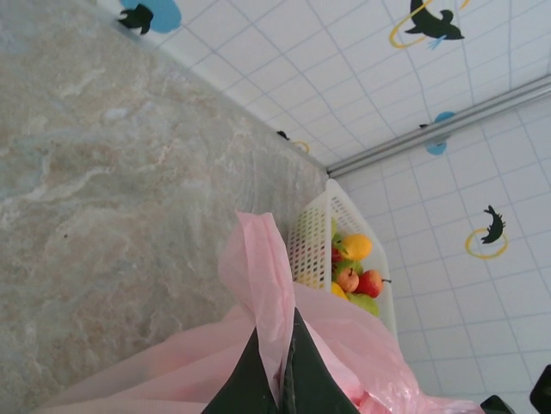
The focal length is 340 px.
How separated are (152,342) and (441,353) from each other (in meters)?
0.663

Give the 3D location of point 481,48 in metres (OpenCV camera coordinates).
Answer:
(0.378, -0.291, 0.608)

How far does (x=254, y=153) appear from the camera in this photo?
603mm

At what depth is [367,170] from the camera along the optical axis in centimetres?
92.4

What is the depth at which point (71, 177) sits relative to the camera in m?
0.308

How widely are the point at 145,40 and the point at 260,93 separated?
0.729ft

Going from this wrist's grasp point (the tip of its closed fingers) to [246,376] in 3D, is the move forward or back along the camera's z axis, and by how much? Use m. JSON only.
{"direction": "back", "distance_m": 0.036}

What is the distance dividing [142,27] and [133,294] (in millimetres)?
368

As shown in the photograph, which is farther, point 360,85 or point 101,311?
point 360,85

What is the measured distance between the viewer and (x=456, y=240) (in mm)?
767

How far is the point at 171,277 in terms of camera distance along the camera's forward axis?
367 millimetres

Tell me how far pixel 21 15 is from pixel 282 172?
1.493ft

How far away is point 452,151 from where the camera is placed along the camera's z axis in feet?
2.659

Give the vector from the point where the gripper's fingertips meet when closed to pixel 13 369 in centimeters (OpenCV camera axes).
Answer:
(-18.2, 7.8, 13.5)

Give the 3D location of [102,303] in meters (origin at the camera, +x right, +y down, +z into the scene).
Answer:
(-0.152, 0.083, 0.295)

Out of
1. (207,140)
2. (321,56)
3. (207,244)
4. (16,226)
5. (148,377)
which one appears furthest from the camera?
(321,56)

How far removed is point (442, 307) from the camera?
0.752m

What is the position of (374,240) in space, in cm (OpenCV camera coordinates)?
(20.8, 6.5, 70.0)

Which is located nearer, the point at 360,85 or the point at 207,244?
the point at 207,244

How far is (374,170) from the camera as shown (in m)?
0.911

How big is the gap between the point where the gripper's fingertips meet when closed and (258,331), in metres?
0.020

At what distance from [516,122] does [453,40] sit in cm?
30.1

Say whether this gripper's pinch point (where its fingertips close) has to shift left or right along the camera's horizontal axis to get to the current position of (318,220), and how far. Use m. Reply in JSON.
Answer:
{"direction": "right", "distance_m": 0.069}

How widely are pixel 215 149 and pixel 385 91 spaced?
388 mm

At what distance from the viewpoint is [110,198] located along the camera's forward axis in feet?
1.099

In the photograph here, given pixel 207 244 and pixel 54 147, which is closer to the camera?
pixel 54 147

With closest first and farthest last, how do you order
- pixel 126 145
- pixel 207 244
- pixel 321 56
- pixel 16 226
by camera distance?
pixel 16 226
pixel 126 145
pixel 207 244
pixel 321 56
